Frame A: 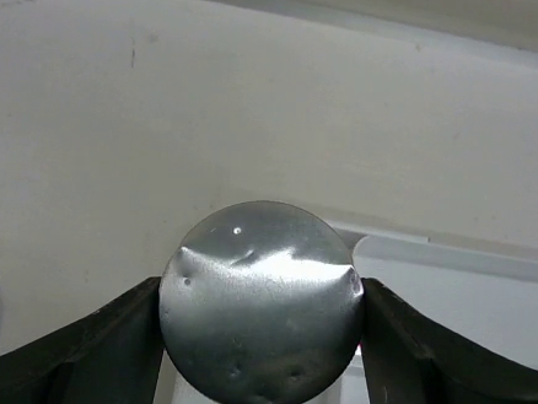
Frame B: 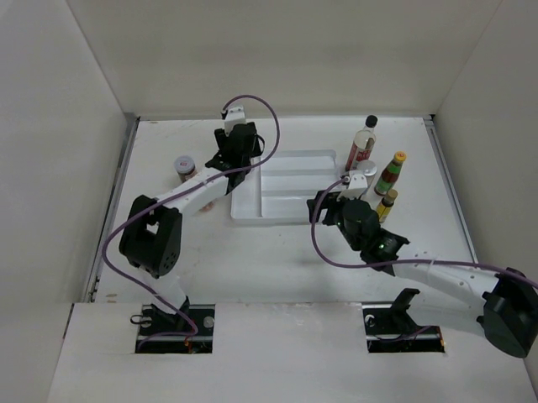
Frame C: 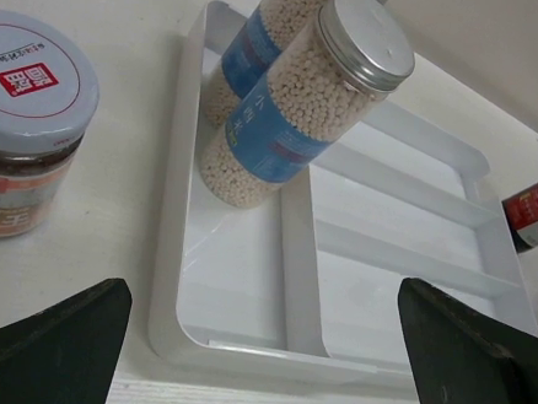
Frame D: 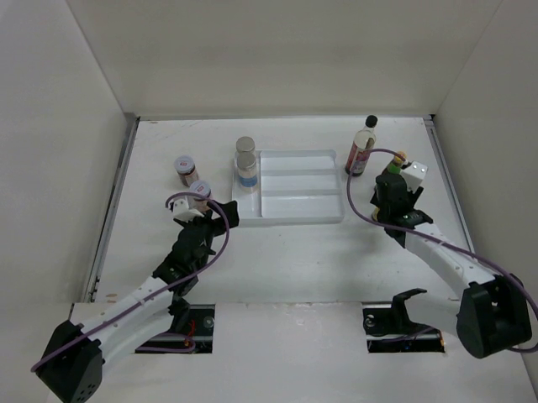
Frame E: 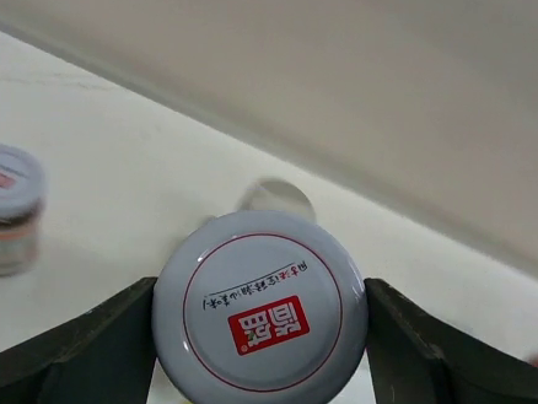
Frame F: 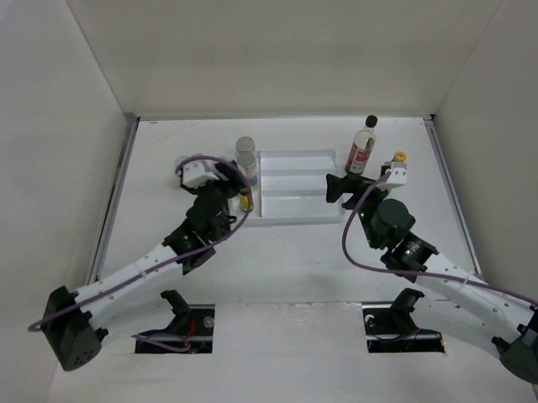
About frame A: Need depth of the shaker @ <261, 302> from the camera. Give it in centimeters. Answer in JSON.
{"estimate_cm": 12.1}
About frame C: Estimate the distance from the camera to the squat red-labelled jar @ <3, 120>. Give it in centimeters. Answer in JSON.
{"estimate_cm": 17.7}
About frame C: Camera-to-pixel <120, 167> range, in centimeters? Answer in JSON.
{"estimate_cm": 30.6}
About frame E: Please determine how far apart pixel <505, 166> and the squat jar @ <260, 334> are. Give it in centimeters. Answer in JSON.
{"estimate_cm": 62.3}
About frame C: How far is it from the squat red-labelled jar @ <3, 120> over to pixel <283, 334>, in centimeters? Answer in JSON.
{"estimate_cm": 20.7}
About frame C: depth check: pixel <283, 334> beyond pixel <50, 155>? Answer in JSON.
{"estimate": true}
